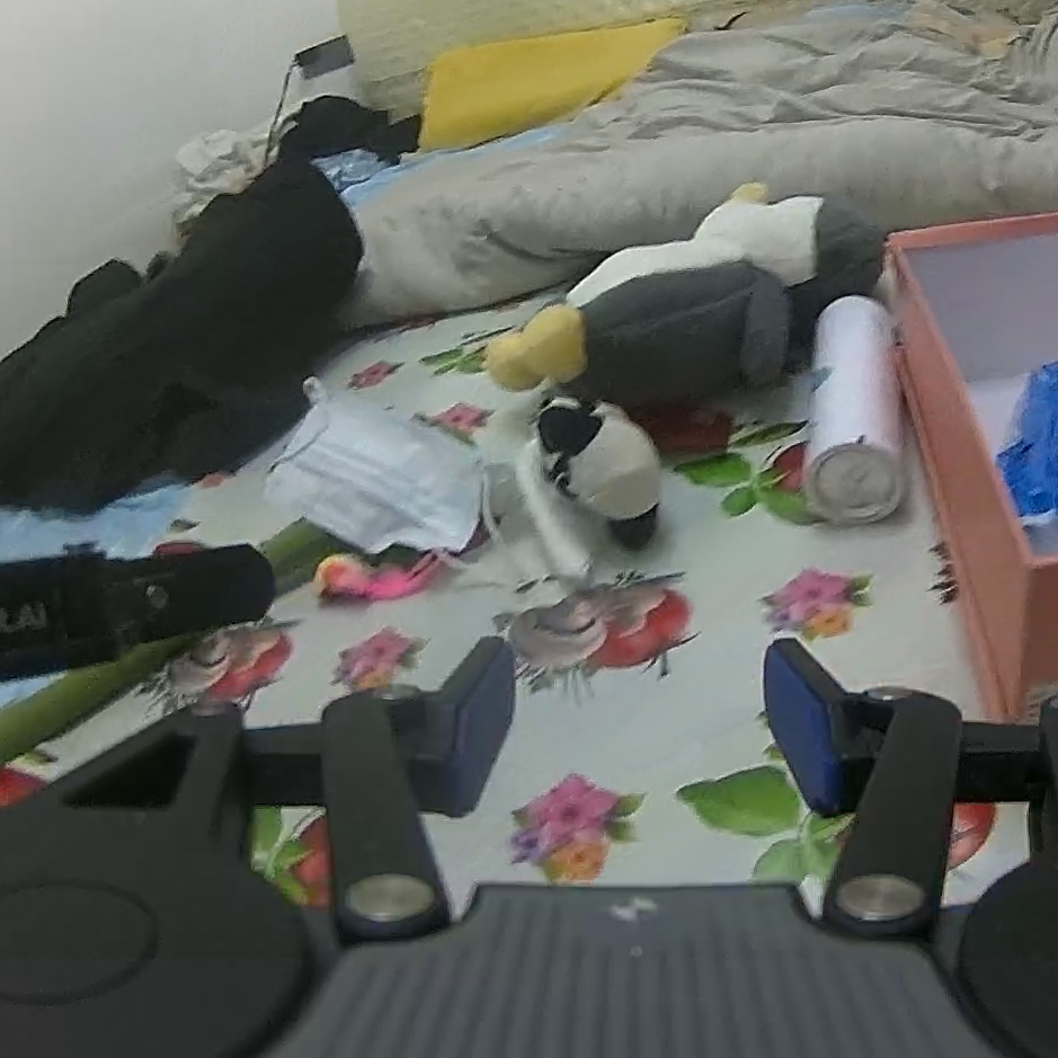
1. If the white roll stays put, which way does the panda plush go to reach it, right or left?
right
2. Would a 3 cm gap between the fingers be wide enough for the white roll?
no
